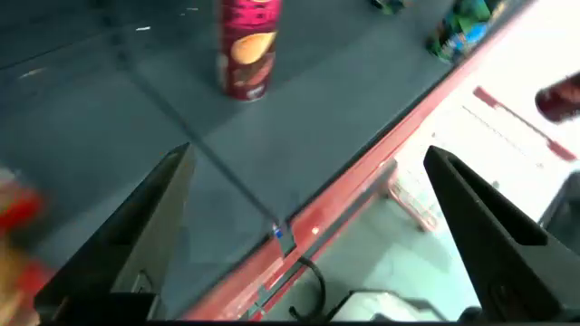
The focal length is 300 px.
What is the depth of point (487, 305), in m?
0.087
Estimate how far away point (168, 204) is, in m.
0.097
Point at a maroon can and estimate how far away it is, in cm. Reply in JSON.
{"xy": [250, 16], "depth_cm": 27.9}
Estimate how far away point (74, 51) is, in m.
0.333
